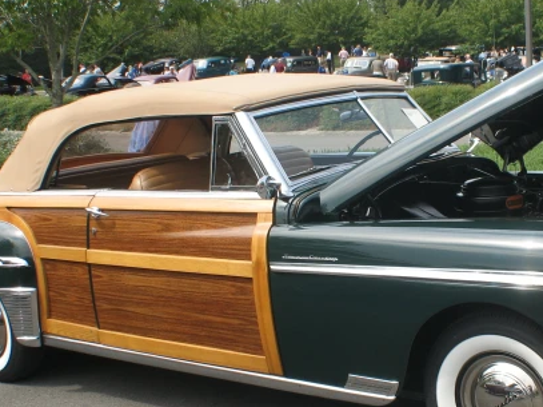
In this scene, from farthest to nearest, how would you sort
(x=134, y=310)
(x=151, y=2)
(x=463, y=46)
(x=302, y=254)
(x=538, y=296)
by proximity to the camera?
1. (x=463, y=46)
2. (x=151, y=2)
3. (x=134, y=310)
4. (x=302, y=254)
5. (x=538, y=296)

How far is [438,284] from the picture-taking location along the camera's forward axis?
334 centimetres

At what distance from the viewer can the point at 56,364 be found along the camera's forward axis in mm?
5562

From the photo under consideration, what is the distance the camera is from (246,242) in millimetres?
3965

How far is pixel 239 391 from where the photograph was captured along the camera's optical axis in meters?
4.78

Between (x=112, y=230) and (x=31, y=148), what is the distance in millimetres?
949

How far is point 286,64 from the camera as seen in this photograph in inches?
1437

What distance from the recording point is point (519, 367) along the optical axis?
3256 mm

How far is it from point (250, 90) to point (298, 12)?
41497mm

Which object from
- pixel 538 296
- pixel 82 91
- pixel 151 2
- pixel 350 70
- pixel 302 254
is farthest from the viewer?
pixel 350 70

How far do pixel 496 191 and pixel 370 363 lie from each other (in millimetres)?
1140

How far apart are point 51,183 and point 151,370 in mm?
1273

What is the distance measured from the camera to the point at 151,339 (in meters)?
4.39

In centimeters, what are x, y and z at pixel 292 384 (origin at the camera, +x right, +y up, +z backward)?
(10, -82, -389)

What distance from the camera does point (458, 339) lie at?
3388mm

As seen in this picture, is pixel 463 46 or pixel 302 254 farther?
pixel 463 46

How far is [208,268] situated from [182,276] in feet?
0.62

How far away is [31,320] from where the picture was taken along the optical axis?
495cm

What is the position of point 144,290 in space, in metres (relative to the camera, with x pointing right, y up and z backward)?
(-0.63, -0.43, -4.37)

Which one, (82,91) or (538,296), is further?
(82,91)

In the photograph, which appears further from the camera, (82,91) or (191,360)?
(82,91)

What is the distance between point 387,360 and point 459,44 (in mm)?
42850

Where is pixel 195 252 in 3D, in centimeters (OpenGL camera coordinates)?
(-36, -23, -413)
